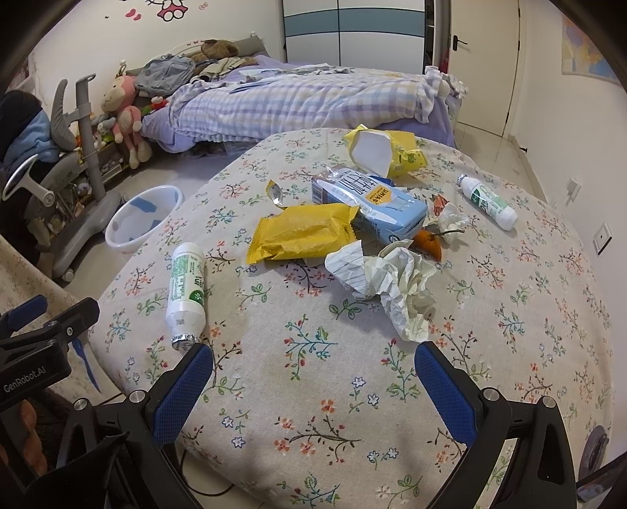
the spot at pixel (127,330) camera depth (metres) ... 0.201
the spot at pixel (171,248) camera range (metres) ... 0.279
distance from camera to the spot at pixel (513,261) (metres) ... 0.242
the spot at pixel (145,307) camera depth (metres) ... 0.221
